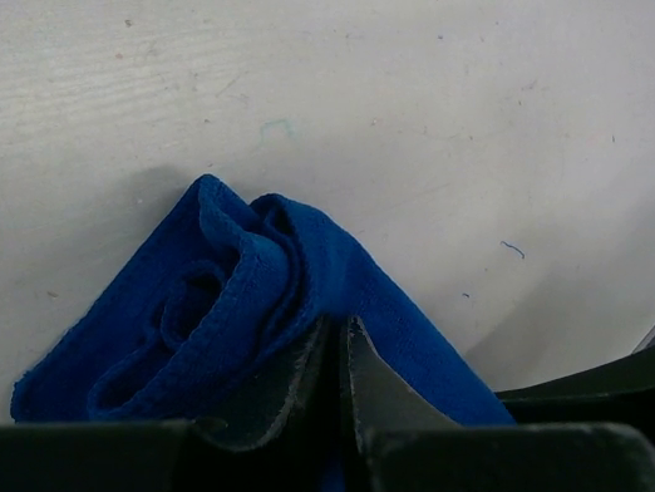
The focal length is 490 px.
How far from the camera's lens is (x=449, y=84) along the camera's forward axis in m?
0.221

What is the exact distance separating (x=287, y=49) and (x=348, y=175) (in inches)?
1.98

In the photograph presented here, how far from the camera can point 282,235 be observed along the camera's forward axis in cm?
13.7

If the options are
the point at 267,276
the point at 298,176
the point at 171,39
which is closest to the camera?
the point at 267,276

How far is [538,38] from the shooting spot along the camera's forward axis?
26.0 centimetres

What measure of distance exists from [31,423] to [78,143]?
75mm

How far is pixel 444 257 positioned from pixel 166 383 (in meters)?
0.145

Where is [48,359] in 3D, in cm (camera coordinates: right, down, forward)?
(-7.4, 3.0, 13.4)

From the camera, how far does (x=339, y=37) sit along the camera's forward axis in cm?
18.4

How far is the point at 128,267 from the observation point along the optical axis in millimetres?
144

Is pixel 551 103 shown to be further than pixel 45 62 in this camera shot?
Yes

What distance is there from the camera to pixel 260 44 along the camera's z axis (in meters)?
0.166

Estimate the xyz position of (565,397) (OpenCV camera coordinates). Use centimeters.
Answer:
(8.6, 5.5, 17.1)

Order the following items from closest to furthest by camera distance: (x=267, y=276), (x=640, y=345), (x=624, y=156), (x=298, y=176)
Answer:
(x=267, y=276), (x=298, y=176), (x=624, y=156), (x=640, y=345)

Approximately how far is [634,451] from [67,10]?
156mm

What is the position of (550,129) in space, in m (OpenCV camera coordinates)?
(0.128, -0.067, 0.271)

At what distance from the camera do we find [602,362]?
0.329m

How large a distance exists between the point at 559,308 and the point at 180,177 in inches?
9.34

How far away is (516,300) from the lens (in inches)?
10.28

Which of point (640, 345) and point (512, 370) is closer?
point (512, 370)

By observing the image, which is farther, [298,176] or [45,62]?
[298,176]

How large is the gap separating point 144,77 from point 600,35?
0.289 m

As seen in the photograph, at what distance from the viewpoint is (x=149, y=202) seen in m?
0.149
